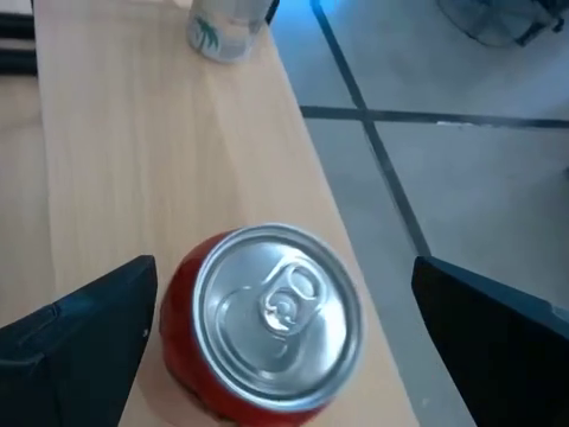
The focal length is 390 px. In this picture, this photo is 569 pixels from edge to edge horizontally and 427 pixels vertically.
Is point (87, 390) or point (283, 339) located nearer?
point (87, 390)

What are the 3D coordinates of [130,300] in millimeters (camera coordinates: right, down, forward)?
(-35, 20, 85)

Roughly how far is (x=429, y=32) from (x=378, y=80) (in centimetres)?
76.3

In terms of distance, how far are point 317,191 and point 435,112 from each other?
2092 mm

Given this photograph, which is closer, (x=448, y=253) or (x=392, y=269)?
(x=392, y=269)

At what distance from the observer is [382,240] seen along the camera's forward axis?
160.7 centimetres

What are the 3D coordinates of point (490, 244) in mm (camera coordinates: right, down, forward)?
(949, 145, 1841)

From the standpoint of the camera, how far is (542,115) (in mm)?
2589

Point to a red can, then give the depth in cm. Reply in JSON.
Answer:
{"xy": [267, 326], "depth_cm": 13.2}

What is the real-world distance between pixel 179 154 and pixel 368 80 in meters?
1.971

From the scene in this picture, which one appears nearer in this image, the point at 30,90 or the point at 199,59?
the point at 199,59

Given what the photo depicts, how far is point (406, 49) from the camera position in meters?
2.326

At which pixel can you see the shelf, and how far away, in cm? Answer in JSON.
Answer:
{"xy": [154, 154], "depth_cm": 25.6}

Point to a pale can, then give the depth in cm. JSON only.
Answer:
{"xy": [225, 27], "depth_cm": 28.3}

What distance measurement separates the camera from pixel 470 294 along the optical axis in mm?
86

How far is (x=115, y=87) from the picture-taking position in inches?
10.52

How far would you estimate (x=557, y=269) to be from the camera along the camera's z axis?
6.381 feet

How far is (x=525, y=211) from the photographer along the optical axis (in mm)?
2061

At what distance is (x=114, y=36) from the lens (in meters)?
0.285

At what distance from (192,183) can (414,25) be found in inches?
105.33
